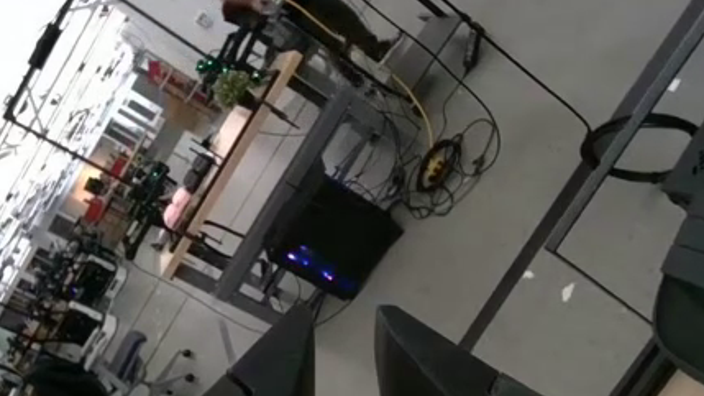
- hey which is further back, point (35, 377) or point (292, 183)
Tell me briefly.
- Farther: point (35, 377)
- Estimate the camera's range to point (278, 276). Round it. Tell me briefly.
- 3.0 m, roughly.
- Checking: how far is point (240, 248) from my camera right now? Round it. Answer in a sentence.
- I'd estimate 2.7 m.
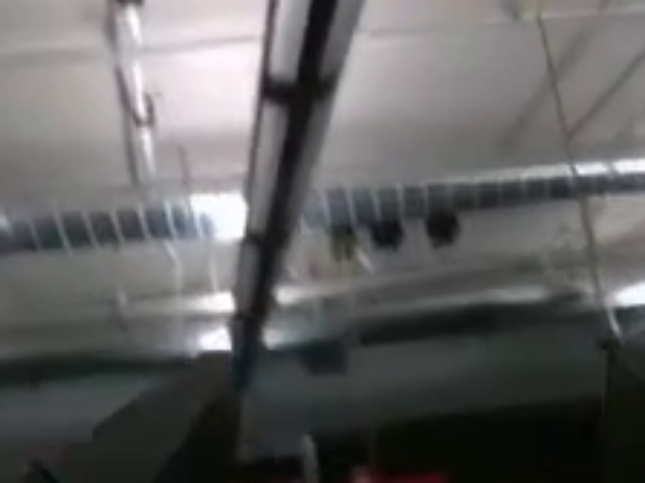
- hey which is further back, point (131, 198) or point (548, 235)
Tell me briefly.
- Farther: point (548, 235)
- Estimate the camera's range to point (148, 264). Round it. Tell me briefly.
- 5.0 m, roughly.
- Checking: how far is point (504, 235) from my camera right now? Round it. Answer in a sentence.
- I'd estimate 5.6 m.
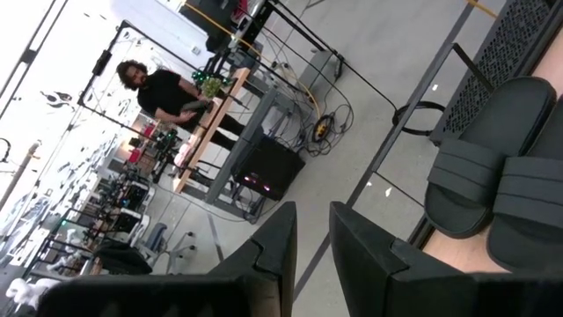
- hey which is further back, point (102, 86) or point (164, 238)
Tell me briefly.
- Farther: point (164, 238)
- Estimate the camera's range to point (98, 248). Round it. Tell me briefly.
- 3.4 m, roughly.
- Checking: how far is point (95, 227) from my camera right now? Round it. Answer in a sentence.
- I'd estimate 3.9 m.
